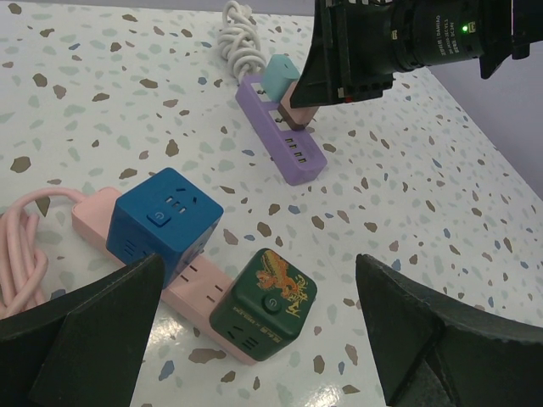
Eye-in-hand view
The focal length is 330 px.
For the blue cube plug at (165, 216) and the purple power strip at (294, 152) to be equally far from the camera by moving only the purple power strip at (294, 152), should the purple power strip at (294, 152) go toward the camera or away from the camera?
Answer: toward the camera
If this photo were turned upside down, which would then appear lower in it: the blue cube plug at (165, 216) or the purple power strip at (294, 152)?
Answer: the purple power strip
If the pink power strip at (198, 288) got shoved away from the purple power strip at (294, 152), would it move to the right from the camera's view?
Answer: no
If the blue cube plug at (165, 216) and the purple power strip at (294, 152) swapped places, would the blue cube plug at (165, 216) end up farther left in the picture?
Answer: no
Is it false or true that the blue cube plug at (165, 216) lies on the side of the dark green cube plug at (263, 313) opposite the left?
Answer: false
If the camera's far clipping plane were pulled steadily inward, which of the dark green cube plug at (263, 313) or the purple power strip at (294, 152) would get clipped first?
Answer: the purple power strip
